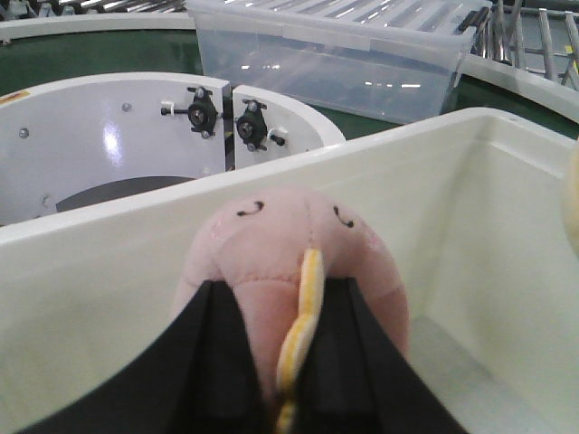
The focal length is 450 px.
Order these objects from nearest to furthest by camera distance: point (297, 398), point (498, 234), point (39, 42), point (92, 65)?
point (297, 398), point (498, 234), point (92, 65), point (39, 42)

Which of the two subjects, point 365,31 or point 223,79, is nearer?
point 365,31

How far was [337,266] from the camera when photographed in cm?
11.7

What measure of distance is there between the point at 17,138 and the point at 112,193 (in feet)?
0.691

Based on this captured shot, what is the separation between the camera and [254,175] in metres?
0.268

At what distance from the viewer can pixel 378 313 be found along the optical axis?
0.418 ft

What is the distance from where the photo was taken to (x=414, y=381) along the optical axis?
0.075m

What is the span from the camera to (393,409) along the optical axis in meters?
0.068

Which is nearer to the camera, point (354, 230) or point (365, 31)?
point (354, 230)

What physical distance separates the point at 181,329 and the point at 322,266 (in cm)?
3.6

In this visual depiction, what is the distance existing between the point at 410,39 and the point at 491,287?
505 millimetres

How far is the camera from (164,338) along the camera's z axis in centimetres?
8.6

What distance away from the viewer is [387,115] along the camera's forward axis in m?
0.867

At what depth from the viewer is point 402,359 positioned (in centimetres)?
8.1

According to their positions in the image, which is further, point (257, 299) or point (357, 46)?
point (357, 46)

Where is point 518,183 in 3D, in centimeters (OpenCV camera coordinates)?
(18.1, -1.0, 33.8)

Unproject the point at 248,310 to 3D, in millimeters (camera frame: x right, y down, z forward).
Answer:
(-7, 25, 97)

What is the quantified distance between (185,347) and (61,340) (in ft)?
0.670

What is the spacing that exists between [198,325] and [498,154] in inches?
12.72

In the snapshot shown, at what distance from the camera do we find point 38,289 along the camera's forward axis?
22.8 cm

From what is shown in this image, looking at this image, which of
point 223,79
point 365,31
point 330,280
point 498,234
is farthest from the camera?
point 223,79

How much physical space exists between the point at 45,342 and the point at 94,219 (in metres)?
0.078

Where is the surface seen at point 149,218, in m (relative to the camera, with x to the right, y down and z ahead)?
(-0.069, 0.011, 0.241)
